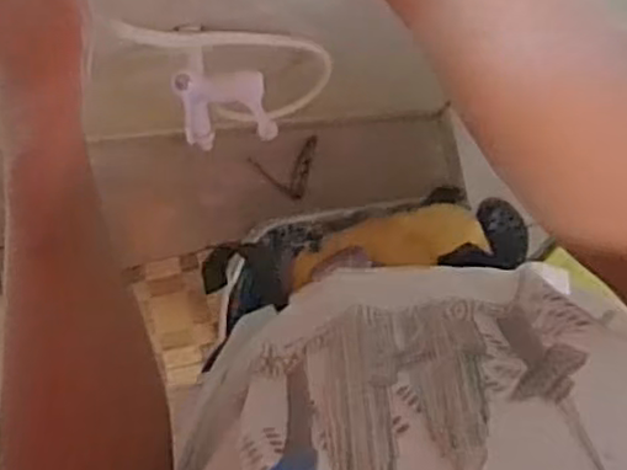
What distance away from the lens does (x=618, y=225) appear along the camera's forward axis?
1.188ft

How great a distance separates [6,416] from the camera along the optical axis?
426mm

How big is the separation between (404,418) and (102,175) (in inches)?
53.76

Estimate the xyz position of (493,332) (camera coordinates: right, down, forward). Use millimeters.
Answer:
(92, 50, 429)

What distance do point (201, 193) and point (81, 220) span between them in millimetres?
1328

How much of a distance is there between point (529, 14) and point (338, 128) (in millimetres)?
1415

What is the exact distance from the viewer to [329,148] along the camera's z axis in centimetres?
177.7

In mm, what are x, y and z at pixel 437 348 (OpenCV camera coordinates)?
(61, 56, 408)

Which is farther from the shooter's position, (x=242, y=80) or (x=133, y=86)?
(x=133, y=86)

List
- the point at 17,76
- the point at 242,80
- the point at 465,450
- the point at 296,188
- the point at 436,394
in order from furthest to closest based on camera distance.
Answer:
the point at 296,188, the point at 242,80, the point at 17,76, the point at 436,394, the point at 465,450

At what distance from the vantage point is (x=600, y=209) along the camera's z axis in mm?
366

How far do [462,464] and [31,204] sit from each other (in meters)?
0.245

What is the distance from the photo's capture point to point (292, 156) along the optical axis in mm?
1779

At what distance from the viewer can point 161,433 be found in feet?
1.456

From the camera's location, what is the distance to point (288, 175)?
1.784 meters

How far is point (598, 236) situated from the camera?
1.204 ft

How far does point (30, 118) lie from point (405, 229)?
101.2cm

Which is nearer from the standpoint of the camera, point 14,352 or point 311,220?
point 14,352

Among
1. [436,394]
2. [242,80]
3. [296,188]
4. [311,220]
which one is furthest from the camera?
[296,188]

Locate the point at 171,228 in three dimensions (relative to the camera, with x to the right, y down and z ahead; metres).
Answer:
(-0.300, -0.014, 1.748)

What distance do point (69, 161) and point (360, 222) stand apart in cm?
98.4

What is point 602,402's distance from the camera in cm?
29.2

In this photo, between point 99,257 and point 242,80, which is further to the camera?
point 242,80
